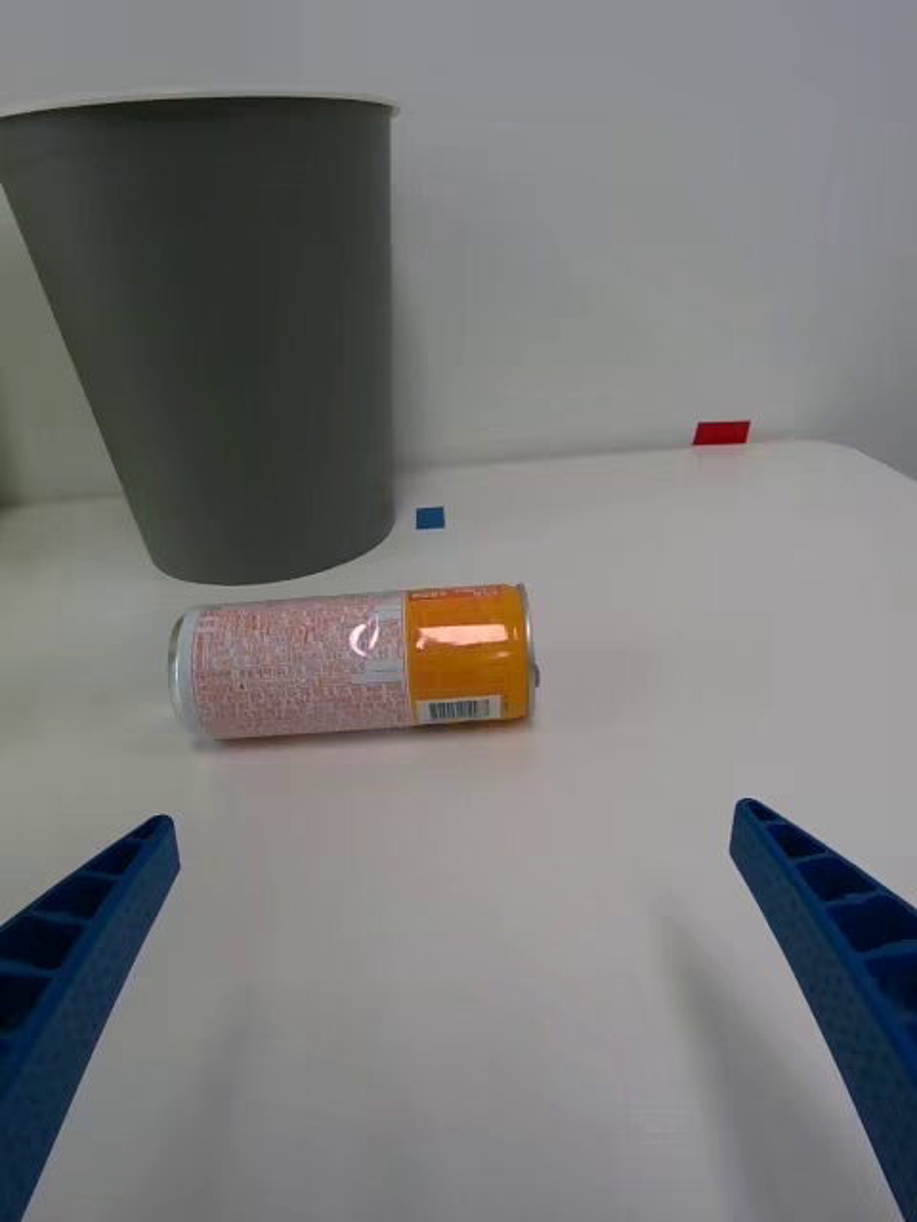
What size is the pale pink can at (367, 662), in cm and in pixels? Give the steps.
Physical size ≈ 13.1 cm
Edges: (170, 677), (532, 651)
Size in the image = √((532 - 170)² + (677 - 651)²) = 363 px
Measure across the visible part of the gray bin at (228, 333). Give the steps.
Physical size ≈ 23.2 cm
Edges: (196, 98), (199, 581)
Size in the image = √((199 - 196)² + (581 - 98)²) = 483 px
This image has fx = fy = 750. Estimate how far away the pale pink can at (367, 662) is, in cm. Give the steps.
Depth = focal length × physical size / size in the image = 750 × 13.1 / 363 = 27.1 cm
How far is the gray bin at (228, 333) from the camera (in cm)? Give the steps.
Depth = focal length × physical size / size in the image = 750 × 23.2 / 483 = 36.0 cm
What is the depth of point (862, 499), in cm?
47.7
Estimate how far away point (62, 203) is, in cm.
32.0
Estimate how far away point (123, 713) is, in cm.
32.0
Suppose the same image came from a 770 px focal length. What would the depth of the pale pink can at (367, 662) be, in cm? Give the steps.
Depth = focal length × physical size / size in the image = 770 × 13.1 / 363 = 27.8 cm
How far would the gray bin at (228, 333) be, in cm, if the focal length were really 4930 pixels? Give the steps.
Depth = focal length × physical size / size in the image = 4930 × 23.2 / 483 = 236.8 cm
